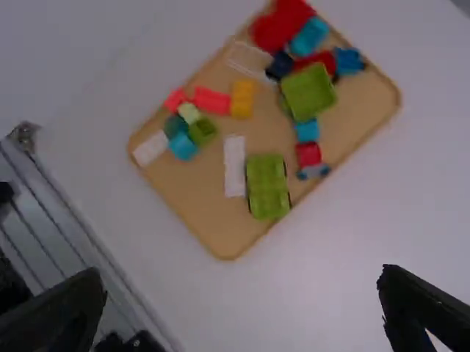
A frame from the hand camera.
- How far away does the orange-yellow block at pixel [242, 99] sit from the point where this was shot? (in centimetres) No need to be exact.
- about 44 cm
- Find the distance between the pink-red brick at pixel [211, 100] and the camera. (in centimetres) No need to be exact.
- about 46 cm
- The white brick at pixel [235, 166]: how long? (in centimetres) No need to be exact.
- about 10 cm
